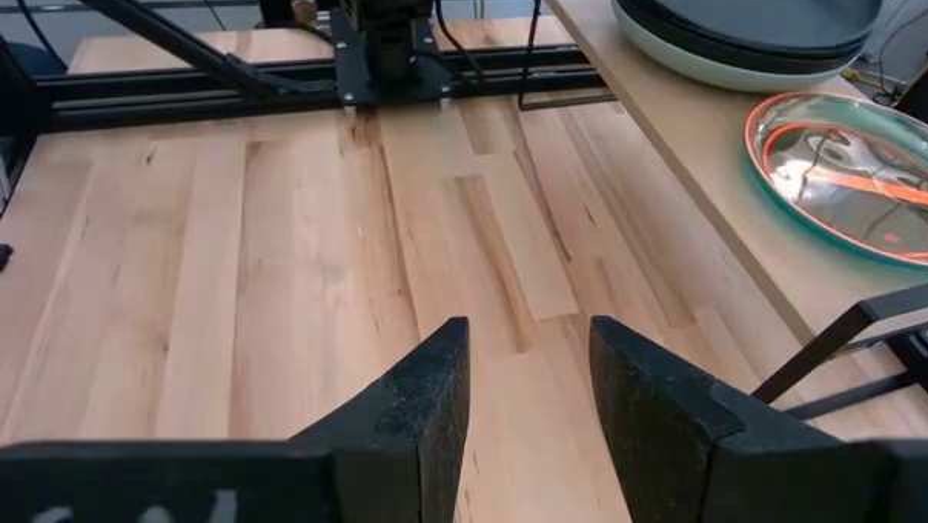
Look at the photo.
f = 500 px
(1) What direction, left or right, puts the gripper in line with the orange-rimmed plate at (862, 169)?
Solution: right
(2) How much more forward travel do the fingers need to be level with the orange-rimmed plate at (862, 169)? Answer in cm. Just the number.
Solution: 22.7
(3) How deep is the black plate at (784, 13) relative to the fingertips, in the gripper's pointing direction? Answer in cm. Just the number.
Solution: 32.3
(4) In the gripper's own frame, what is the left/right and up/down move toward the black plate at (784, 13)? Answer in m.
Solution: right: 0.217, then up: 0.093
